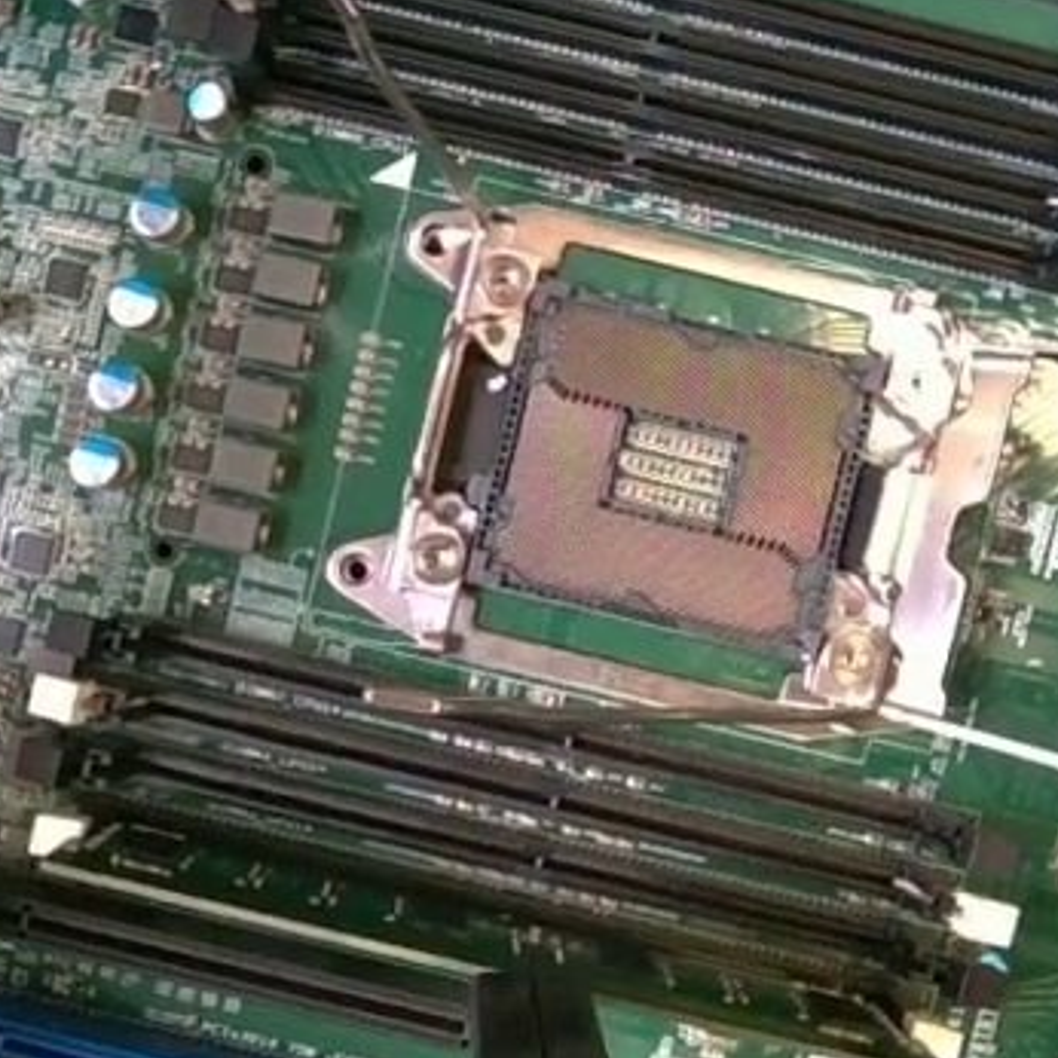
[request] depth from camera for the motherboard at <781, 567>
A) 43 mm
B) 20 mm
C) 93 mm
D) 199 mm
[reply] D
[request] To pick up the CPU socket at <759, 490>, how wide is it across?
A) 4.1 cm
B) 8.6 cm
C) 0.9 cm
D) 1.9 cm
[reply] B
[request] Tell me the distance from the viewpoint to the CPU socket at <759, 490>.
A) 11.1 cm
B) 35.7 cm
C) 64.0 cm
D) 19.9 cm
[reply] D
